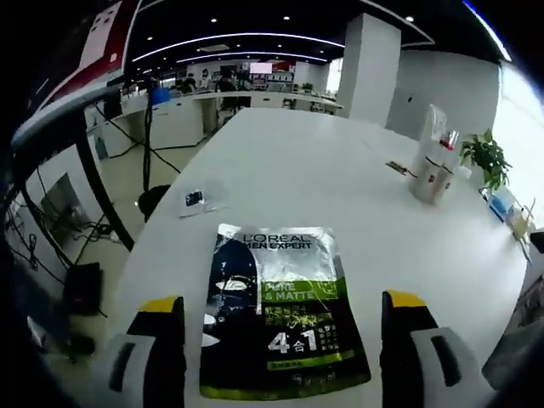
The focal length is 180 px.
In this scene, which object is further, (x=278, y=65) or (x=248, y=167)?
(x=278, y=65)

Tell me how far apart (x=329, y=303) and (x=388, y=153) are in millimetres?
523

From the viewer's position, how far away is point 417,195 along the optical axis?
27.3 centimetres

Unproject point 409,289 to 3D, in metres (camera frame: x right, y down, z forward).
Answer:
(0.129, 0.074, 0.133)

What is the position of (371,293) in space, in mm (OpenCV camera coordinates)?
(80, 69, 131)

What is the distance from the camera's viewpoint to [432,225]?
0.21 meters

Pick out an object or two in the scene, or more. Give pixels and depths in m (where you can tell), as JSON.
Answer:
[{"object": "small flat packet", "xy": [198, 200], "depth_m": 0.197}, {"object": "white table", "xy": [340, 187], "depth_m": 0.256}, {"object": "potted plant", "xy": [486, 156]}]

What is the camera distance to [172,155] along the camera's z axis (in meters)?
1.98

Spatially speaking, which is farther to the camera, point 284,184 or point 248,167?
point 248,167

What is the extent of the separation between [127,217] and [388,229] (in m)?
1.61

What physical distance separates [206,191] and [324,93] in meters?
5.60

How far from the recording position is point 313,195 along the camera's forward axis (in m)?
0.23

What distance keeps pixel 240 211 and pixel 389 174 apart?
321 millimetres

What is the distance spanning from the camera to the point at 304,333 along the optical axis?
3.88 inches

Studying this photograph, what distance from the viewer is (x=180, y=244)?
0.15 metres

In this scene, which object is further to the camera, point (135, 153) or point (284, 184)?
point (135, 153)

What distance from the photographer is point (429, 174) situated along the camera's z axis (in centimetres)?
24.0

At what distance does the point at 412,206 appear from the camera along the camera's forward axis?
245mm
